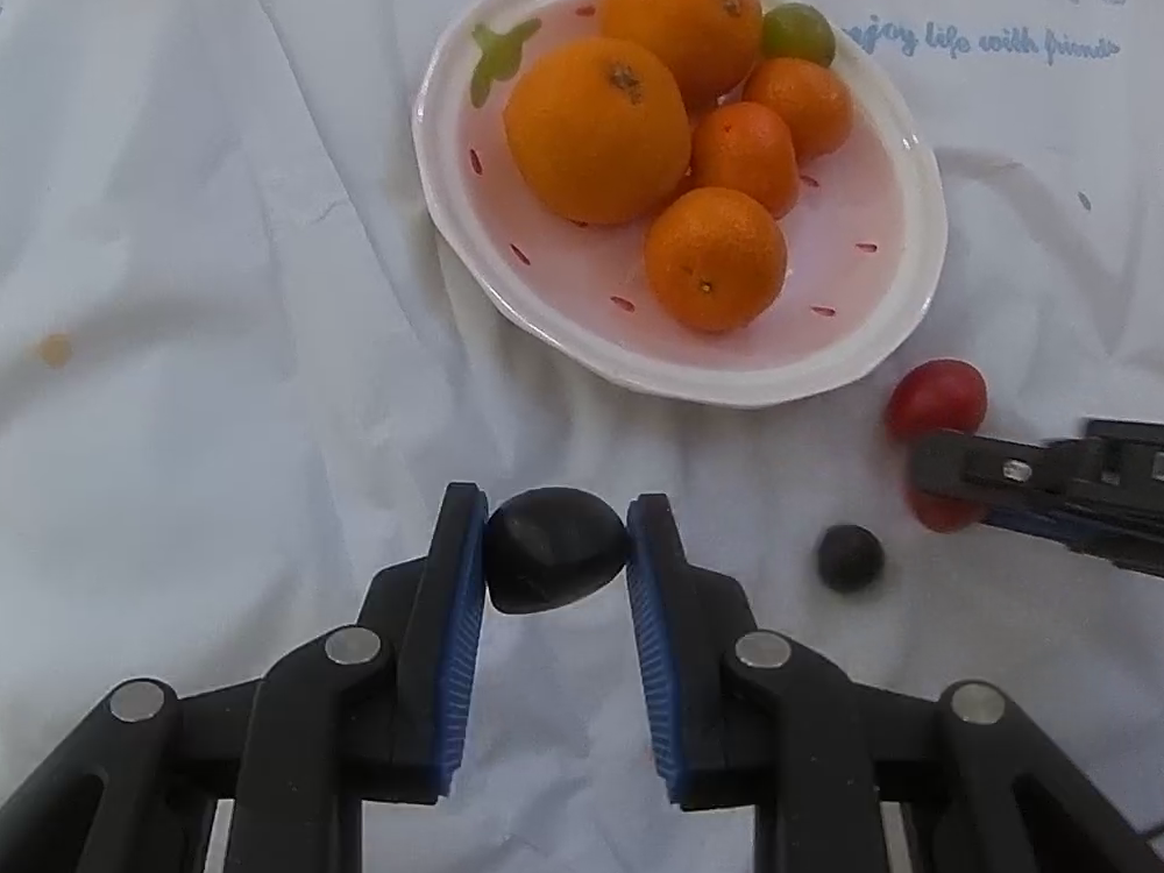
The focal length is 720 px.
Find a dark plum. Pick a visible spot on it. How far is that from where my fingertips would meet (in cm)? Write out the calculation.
Where the fingertips would meet: pixel (552, 518), depth ≈ 13.1 cm
Dark plum: pixel (556, 549), depth ≈ 10.9 cm
Ahead = object depth − fingertip depth = 10.9 − 13.1 = -2.2 cm
Right of the fingertips ≈ 0.1 cm
Down from the fingertips ≈ 0.0 cm
Straight-line distance = √(ahead² + right² + down²) = √((-2.2)² + 0.1² + 0.0²) = 2.2 cm
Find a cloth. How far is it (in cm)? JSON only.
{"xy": [142, 169], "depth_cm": 20.5}
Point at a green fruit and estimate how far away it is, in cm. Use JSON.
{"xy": [801, 32], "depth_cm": 25.4}
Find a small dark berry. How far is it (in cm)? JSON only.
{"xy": [847, 559], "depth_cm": 20.7}
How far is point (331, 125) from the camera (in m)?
0.232
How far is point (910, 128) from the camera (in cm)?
25.8
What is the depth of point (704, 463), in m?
0.217
